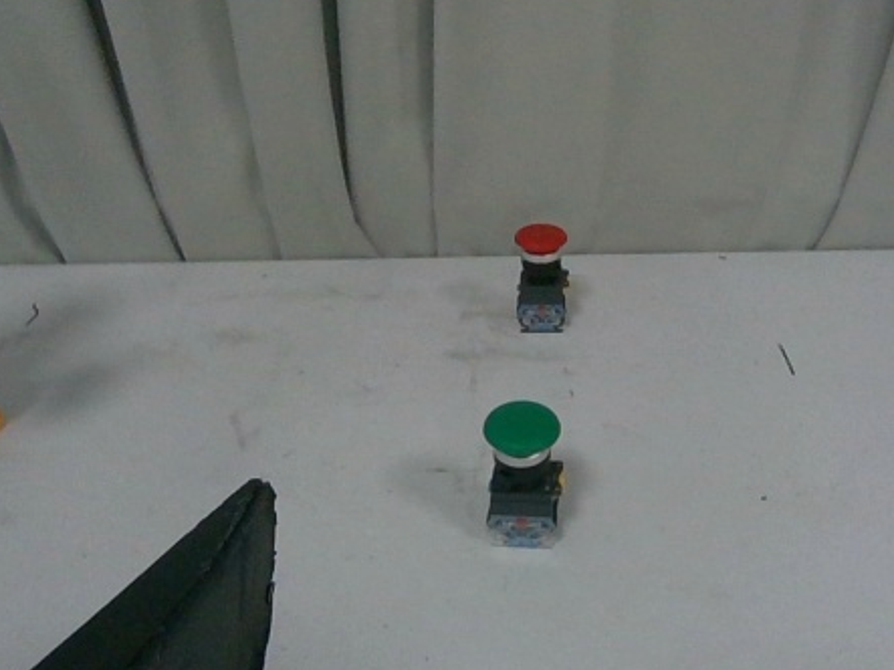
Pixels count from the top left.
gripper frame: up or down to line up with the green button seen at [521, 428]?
down
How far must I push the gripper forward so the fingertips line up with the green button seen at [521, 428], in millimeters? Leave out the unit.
247
